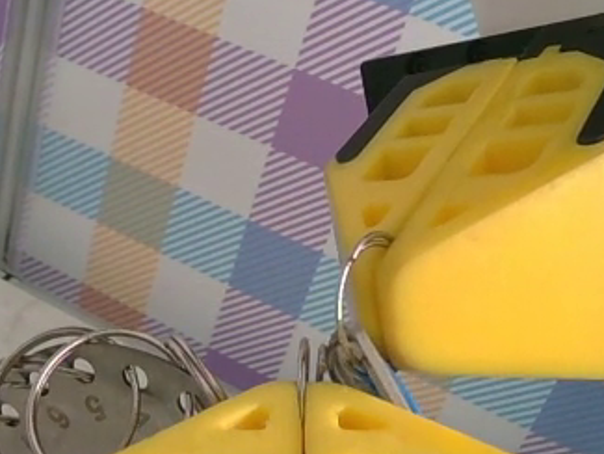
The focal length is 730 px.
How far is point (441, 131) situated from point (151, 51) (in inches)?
26.44

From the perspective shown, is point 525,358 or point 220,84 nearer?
point 525,358

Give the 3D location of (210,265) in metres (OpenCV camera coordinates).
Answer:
(-0.102, 0.041, 0.827)

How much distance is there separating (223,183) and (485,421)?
0.370m

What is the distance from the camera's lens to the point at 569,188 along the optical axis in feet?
0.316

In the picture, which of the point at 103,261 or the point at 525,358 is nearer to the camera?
the point at 525,358

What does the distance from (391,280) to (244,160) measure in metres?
0.676

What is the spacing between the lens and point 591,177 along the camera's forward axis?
9.6cm

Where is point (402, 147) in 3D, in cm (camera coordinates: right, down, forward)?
(1.7, -1.3, 12.2)

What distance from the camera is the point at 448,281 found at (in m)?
0.096

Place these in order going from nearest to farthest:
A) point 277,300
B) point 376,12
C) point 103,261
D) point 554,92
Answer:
point 554,92, point 376,12, point 277,300, point 103,261

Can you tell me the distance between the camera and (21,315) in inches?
31.34

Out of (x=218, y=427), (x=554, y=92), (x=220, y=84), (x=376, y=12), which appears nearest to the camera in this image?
(x=218, y=427)

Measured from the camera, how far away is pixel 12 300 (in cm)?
81.2

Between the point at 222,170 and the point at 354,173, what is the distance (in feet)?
2.180

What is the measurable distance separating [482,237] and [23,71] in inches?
30.55

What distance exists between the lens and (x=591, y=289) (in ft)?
0.326

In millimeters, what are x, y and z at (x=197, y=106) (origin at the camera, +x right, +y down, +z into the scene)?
(-109, -126, 757)

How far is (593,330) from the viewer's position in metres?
0.101

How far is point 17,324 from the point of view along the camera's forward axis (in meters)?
0.784

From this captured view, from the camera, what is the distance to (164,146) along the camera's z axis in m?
0.789

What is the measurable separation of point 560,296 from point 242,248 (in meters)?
0.714

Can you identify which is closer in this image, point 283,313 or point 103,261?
point 283,313
